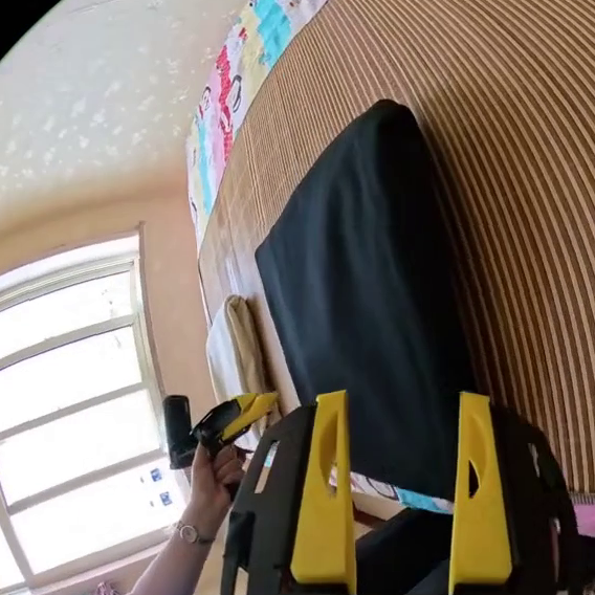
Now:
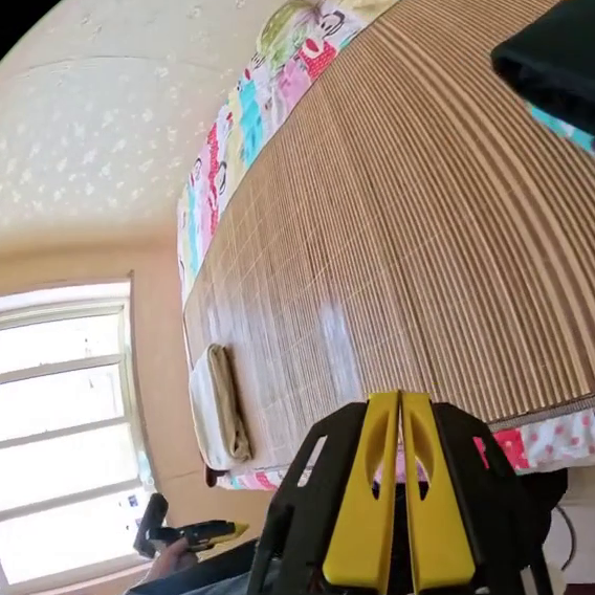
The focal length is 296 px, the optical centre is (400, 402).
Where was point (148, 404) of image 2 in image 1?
[165, 368]
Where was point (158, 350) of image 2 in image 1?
[174, 305]
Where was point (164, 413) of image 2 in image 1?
[185, 373]
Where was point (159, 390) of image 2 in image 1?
[178, 348]
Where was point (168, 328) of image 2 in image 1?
[183, 280]
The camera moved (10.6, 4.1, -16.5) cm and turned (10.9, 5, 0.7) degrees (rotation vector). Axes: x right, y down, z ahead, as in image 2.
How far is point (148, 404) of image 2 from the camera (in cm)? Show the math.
In image 1: (165, 368)
Lens distortion: too large to triangulate
Estimated depth ≈ 125.5 cm
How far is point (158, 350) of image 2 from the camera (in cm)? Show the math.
In image 1: (174, 305)
Lens distortion: too large to triangulate
Estimated depth ≈ 132.4 cm
